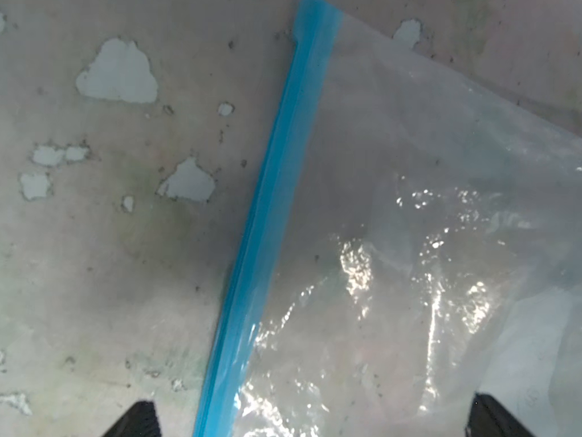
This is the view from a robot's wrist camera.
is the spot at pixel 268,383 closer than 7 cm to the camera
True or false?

False

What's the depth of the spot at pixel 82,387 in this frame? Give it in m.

0.128 m

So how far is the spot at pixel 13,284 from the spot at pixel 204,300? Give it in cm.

5.5 cm

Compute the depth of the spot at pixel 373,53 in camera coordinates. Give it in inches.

5.3 in

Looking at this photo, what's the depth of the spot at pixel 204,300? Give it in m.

0.135 m

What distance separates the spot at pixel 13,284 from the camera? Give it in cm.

11.6 cm

